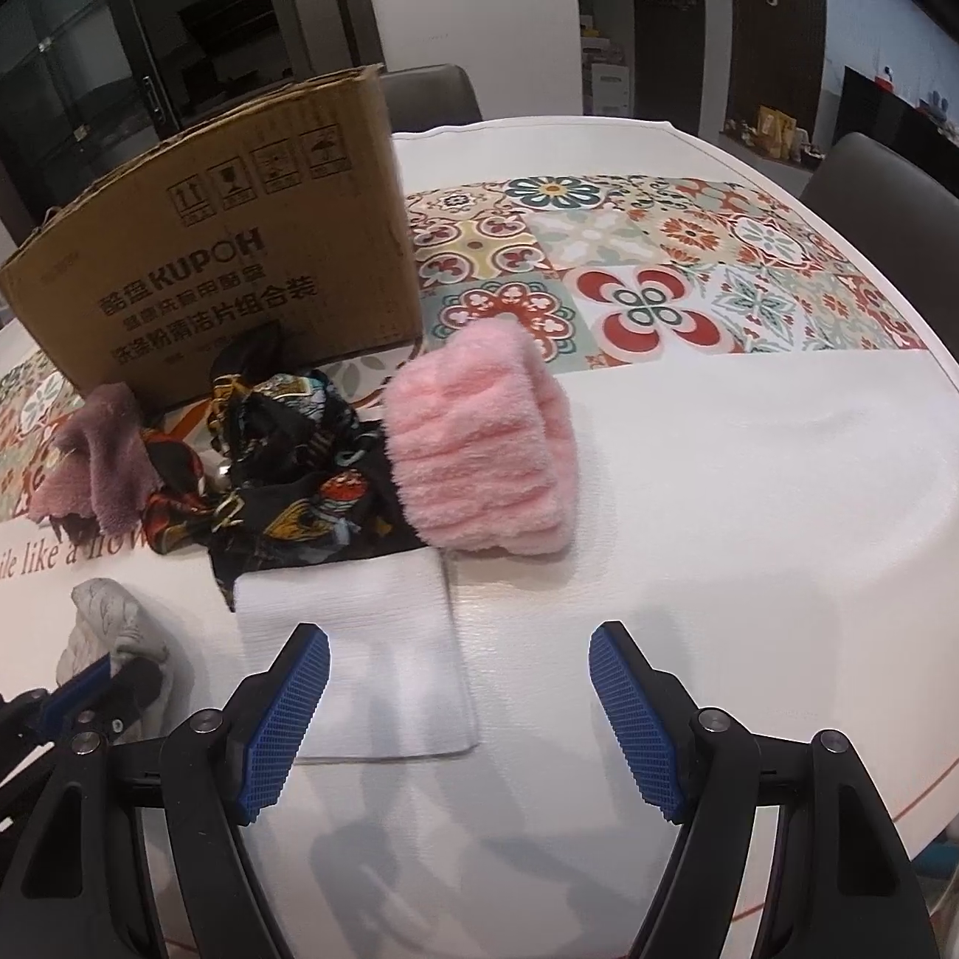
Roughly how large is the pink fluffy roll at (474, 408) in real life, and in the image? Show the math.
Actual size: about 7.7 cm
Edges: (461, 329), (499, 549)
Size in the image = sqrt((499 - 461)^2 + (549 - 329)^2) = 223 px
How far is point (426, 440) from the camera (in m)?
0.15
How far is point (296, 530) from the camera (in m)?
0.16
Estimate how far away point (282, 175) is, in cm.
14.6
